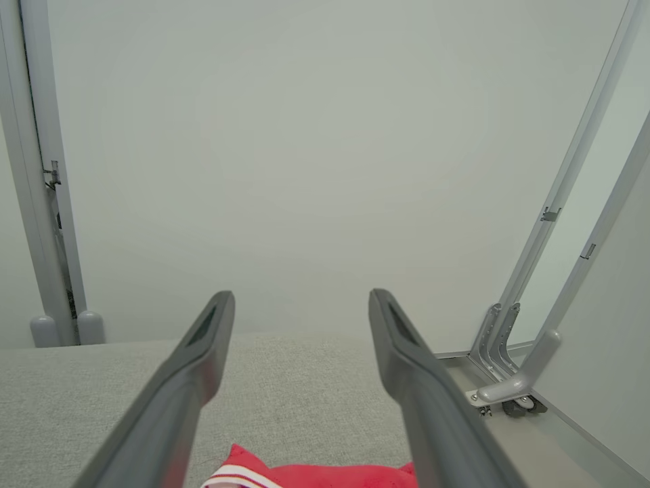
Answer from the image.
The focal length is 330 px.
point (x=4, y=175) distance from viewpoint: 42.8 cm.
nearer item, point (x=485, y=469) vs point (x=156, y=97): Point (x=485, y=469).
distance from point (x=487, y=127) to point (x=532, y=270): 35.3 cm.
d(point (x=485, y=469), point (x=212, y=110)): 53.9 cm.
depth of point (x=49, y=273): 50.2 cm.
